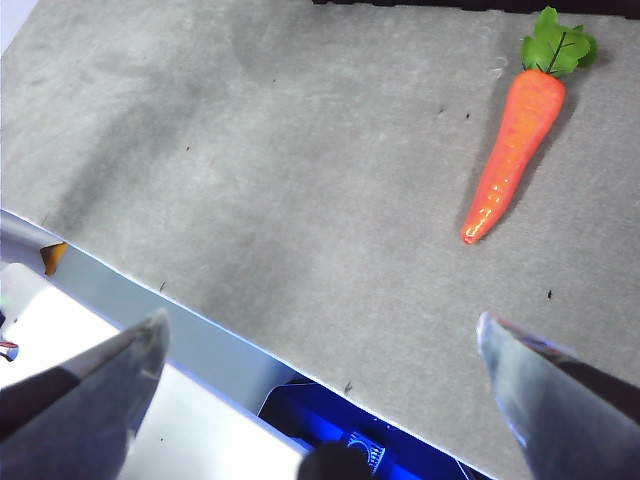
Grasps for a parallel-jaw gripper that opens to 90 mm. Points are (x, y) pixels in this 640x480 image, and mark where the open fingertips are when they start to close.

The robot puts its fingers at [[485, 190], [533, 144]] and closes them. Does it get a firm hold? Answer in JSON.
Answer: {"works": false, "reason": "too_narrow"}

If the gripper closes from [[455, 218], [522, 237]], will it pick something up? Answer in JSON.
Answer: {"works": false, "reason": "off_balance"}

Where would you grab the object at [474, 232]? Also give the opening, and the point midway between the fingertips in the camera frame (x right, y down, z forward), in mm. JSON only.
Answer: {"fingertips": [[476, 161], [544, 174]], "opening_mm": 51, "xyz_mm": [141, -55, 351]}

